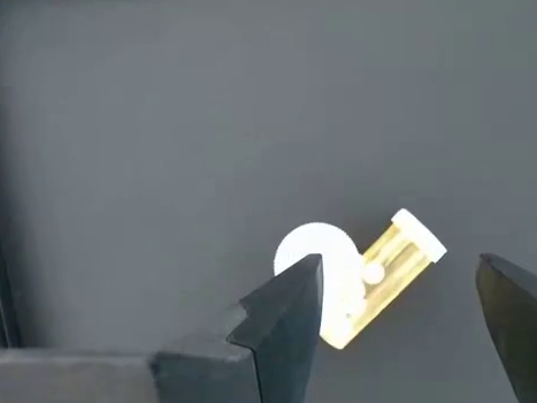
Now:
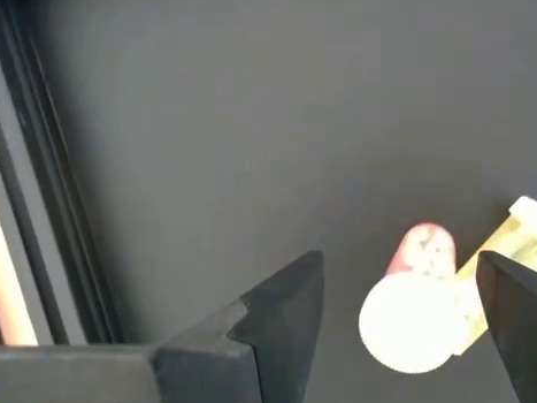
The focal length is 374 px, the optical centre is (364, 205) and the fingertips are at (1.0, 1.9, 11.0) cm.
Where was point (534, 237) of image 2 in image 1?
[410, 244]
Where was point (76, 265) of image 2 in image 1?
out of view
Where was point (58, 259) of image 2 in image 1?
out of view
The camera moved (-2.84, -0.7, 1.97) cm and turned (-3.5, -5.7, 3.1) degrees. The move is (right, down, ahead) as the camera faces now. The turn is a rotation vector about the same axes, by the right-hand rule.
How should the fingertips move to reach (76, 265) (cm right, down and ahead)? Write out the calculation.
In image 1: out of view, so can't triangulate
Estimated depth ≈ 14.6 cm
Right of the camera ≈ -11.4 cm
Down from the camera ≈ 2.4 cm
Offset = (right, down, depth) - fingertips = (-11.4, 2.4, 14.6) - (1.0, 1.9, 11.0) = (-12.4, 0.5, 3.6) cm
Would the fingertips close on that exact spot? no
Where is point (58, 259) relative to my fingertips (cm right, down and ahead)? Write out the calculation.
In image 1: out of view, so can't triangulate
Estimated depth ≈ 14.1 cm
Right of the camera ≈ -11.8 cm
Down from the camera ≈ 2.1 cm
Offset = (right, down, depth) - fingertips = (-11.8, 2.1, 14.1) - (1.0, 1.9, 11.0) = (-12.8, 0.2, 3.1) cm
Would the fingertips close on that exact spot? no
